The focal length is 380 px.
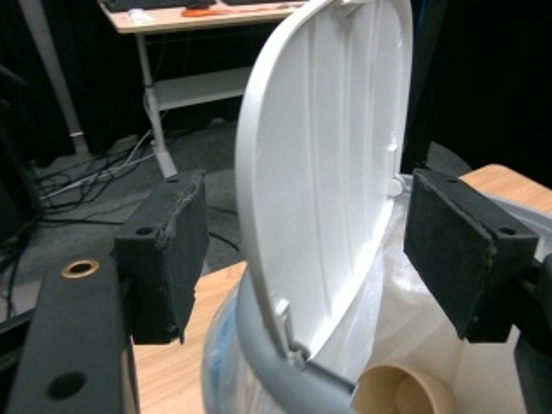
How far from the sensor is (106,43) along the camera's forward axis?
1826 millimetres

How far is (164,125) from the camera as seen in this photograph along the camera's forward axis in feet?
7.20

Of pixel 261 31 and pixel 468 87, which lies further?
pixel 261 31

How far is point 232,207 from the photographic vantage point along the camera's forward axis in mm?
1733

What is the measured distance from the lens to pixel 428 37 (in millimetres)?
1378

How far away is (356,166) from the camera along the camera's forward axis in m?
0.19

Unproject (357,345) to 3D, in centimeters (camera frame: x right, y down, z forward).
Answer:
(4.1, 6.9, 18.5)

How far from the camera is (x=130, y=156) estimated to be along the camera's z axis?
2.01 m

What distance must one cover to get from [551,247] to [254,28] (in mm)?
2077

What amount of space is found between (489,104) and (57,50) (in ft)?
6.06

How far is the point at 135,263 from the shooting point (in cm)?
7.6

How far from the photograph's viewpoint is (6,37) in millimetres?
1644

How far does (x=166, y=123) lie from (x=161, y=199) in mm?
2244

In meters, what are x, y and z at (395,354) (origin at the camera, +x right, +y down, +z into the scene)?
(0.099, 0.121, 0.305)

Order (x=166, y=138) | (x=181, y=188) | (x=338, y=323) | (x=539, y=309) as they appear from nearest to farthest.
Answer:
(x=539, y=309) < (x=181, y=188) < (x=338, y=323) < (x=166, y=138)

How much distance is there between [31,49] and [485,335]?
2.14m

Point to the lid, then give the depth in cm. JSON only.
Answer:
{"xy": [332, 147], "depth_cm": 16.1}

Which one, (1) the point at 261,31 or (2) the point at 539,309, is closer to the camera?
(2) the point at 539,309
